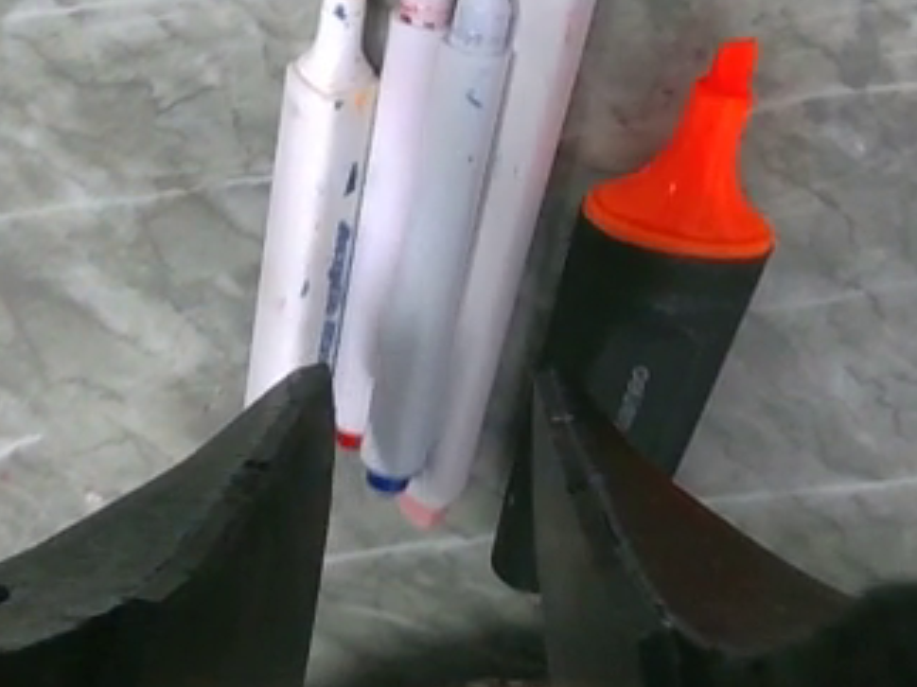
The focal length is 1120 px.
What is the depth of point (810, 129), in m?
0.158
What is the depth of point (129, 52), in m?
0.152
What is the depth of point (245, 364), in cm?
17.9
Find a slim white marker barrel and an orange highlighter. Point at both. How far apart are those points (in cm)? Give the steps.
Slim white marker barrel: pixel (327, 92), depth ≈ 14.6 cm
Orange highlighter: pixel (668, 251), depth ≈ 15.0 cm
Difference across the image ≈ 5.0 cm
Depth difference = 15.0 - 14.6 = 0.4 cm
Distance = sqrt(difference across the image^2 + depth difference^2) = sqrt(5.0^2 + 0.4^2) = 5.0 cm
